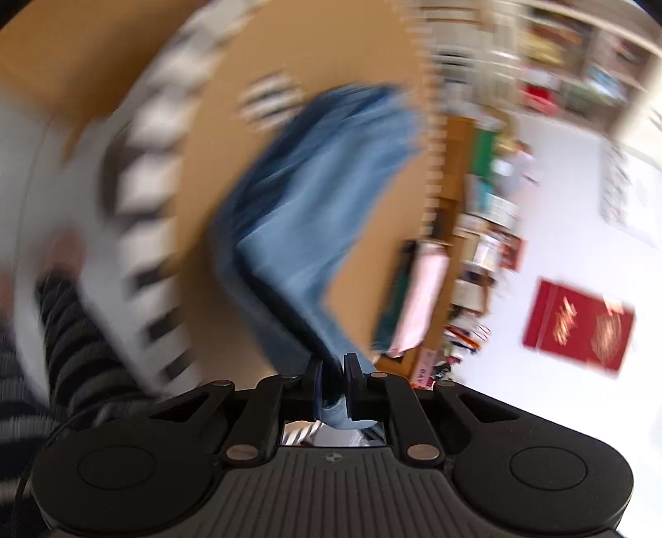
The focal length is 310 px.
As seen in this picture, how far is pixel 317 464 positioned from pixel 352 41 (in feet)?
1.40

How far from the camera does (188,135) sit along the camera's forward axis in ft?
0.56

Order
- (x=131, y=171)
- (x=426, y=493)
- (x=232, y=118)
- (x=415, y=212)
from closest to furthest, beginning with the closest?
(x=426, y=493)
(x=131, y=171)
(x=232, y=118)
(x=415, y=212)

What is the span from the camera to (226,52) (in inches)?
6.75

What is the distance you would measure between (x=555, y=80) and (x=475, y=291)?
1216mm

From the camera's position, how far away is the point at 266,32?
0.20 metres

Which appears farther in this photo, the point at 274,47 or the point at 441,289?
the point at 441,289

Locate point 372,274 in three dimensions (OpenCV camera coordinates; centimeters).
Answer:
(6.9, -1.9, 58.7)

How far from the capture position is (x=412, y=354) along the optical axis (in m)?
1.24

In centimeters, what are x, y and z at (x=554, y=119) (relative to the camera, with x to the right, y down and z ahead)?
(126.4, -95.3, 126.5)

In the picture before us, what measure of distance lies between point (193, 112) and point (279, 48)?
0.12m

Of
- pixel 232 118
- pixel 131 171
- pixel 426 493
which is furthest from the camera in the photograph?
pixel 232 118

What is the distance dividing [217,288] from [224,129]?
0.13m

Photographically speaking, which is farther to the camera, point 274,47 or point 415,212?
point 415,212

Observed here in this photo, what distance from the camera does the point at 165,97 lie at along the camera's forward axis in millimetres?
146

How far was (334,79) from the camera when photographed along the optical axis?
300mm

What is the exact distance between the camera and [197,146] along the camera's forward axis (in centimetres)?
18.3

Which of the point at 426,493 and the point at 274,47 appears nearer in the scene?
the point at 426,493

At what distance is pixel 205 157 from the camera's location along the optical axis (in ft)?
0.63

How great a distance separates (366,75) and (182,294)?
0.36m

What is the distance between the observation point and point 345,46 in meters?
0.30

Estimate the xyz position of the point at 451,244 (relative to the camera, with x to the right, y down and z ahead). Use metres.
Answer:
(0.450, -0.156, 1.147)

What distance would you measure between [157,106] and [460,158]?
1.26 m
